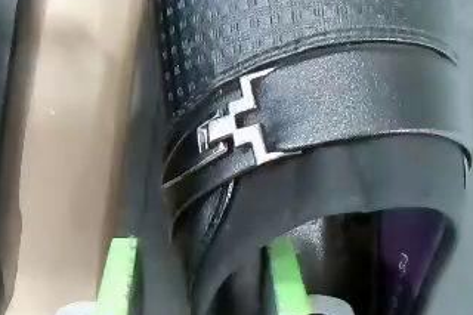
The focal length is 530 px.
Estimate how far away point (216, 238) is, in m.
0.118
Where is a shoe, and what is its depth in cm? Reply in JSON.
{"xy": [305, 14], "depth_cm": 13.3}
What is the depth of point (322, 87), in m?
0.125
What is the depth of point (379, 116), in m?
0.120
